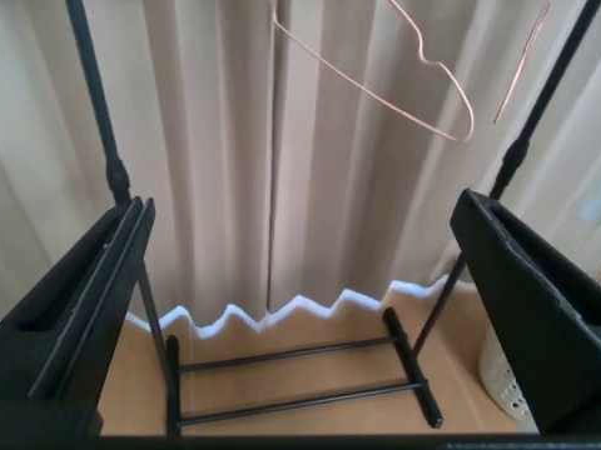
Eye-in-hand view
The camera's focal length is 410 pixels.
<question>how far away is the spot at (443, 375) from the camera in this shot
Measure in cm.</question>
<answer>134.8 cm</answer>
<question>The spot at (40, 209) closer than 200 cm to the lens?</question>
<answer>yes</answer>
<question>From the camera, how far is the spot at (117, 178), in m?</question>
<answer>0.613 m</answer>
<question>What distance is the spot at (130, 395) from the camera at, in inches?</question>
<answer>47.4 in</answer>
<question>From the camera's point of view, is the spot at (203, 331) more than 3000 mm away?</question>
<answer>no</answer>
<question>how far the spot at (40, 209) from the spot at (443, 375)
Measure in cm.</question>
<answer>127.6 cm</answer>
